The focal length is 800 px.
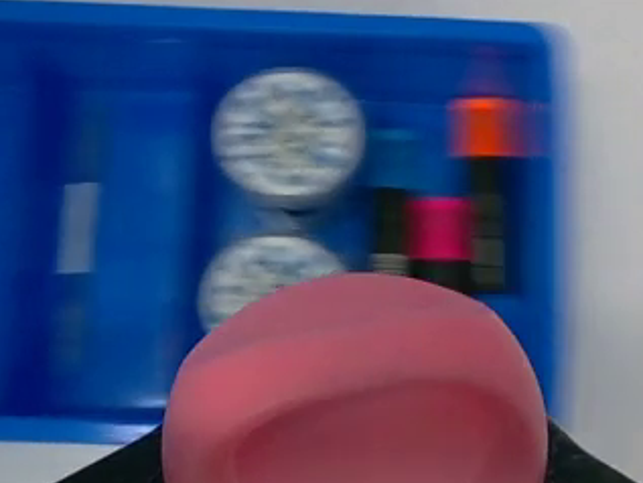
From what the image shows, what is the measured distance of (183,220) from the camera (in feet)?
1.44

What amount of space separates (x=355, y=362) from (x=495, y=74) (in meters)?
0.34

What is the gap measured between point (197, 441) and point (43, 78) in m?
0.39

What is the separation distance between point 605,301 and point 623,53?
14.6 cm

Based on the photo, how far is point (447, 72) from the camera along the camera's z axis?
40.3 cm

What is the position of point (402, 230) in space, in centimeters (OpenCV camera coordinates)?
(4.4, -0.5, 42.1)

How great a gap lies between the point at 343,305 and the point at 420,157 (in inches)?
13.73

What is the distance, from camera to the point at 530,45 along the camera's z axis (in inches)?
14.48

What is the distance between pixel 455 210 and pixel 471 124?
47 mm

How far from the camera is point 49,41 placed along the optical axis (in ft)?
1.33

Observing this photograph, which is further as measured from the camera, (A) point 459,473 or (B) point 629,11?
(B) point 629,11

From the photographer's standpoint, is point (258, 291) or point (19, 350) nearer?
point (258, 291)

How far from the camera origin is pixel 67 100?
0.45 metres

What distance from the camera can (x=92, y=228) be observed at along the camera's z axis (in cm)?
44.1

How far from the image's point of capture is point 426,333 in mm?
90

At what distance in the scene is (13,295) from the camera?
428 mm

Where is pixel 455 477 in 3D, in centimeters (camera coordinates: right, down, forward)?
(1.5, 2.6, 8.4)

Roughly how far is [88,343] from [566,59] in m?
0.31

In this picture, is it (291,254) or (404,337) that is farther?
(291,254)

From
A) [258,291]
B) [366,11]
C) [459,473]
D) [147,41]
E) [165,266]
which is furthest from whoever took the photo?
[366,11]

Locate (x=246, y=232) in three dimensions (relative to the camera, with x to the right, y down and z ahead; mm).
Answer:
(-39, -4, 436)

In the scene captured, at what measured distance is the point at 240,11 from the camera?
1.248 ft

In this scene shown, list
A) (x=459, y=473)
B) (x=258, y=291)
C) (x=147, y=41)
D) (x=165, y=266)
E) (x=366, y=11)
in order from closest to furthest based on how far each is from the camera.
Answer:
(x=459, y=473)
(x=258, y=291)
(x=147, y=41)
(x=165, y=266)
(x=366, y=11)
